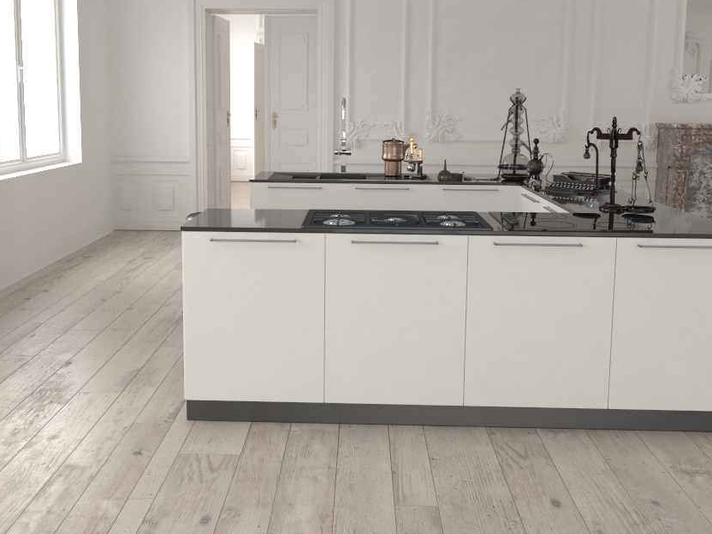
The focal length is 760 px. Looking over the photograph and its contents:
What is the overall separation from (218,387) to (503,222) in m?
1.48

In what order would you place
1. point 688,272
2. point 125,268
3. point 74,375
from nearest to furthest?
point 688,272 → point 74,375 → point 125,268

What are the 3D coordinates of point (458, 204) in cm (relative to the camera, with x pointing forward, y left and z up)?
(529, -71, 44)

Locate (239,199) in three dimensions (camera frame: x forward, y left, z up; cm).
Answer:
(1096, 171, 98)

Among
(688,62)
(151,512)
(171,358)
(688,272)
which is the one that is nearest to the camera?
(151,512)

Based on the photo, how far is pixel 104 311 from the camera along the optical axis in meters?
5.18

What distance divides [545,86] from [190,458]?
615 cm

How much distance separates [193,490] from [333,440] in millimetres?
670

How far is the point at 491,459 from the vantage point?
10.4 feet

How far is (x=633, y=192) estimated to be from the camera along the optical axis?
322 inches

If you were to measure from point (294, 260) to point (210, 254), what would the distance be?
37 centimetres

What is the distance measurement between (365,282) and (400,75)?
5.09m

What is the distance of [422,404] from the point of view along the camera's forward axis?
344 centimetres

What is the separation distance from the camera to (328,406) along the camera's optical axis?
3.46 metres

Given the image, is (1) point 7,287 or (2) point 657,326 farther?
(1) point 7,287

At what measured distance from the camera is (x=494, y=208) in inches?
209

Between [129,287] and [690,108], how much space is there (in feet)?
19.7

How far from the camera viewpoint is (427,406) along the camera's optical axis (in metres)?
3.46

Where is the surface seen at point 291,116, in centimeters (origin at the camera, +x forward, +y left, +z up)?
(860, 75, 173)

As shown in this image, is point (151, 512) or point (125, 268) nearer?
point (151, 512)

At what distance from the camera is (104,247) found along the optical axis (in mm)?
7341

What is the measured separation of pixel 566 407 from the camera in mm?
3437

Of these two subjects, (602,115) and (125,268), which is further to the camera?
(602,115)
